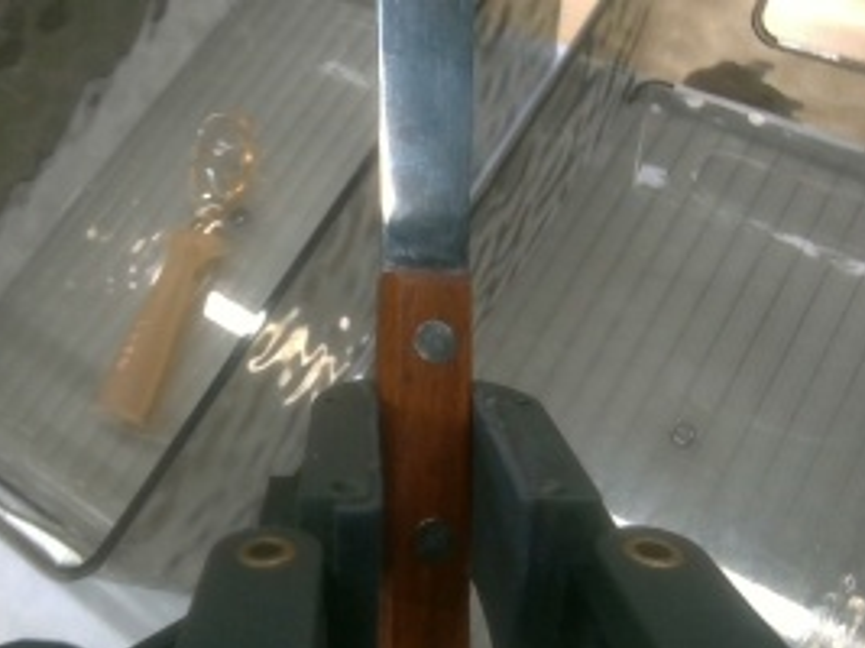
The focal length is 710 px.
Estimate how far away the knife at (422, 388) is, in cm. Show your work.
Physical size: about 1.2 cm
Edge pixels: (380, 388), (471, 389)
Size in pixels = sqrt((471 - 380)^2 + (389 - 388)^2) = 91 px
Distance = focal length * physical size / size in pixels = 710 * 1.2 / 91 = 9.4 cm
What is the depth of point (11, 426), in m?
0.270
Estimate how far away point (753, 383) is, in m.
0.226
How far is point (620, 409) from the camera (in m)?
0.230
